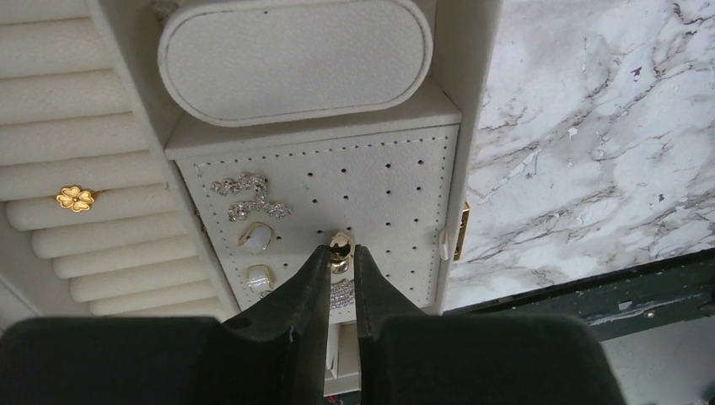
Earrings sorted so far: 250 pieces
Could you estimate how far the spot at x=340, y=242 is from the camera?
151 millimeters
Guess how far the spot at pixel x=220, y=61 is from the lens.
92 millimeters
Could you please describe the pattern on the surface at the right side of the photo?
It has a marble-like pattern of dark grey veins on a whitish background.
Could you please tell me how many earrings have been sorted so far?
So far, 250 pieces have been sorted.
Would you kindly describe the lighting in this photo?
The lighting is rather dim and muted, though the main items can still be made out.
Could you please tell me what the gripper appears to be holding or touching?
The gripper's tips appear to be at a small, shiny gold-coloured piece of jewellery.
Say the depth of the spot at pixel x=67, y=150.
116 millimeters
